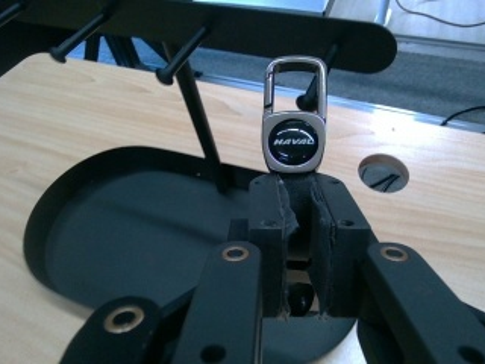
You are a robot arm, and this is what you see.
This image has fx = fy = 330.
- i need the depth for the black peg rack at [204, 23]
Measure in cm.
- 16.3 cm
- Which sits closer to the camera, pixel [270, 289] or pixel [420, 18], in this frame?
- Pixel [270, 289]
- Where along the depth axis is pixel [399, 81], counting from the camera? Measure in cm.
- 140.5 cm
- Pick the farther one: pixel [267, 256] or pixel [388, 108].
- Pixel [388, 108]
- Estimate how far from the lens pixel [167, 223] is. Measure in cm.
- 31.6 cm
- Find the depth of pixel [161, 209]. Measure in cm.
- 32.7 cm
